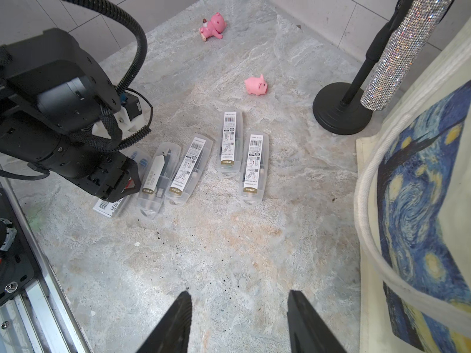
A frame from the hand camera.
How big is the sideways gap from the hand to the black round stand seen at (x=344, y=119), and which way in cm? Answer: right: 20.0
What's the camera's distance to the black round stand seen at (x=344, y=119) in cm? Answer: 38.6
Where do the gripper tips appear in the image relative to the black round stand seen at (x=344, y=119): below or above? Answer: below
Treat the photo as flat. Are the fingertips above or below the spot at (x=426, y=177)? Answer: below
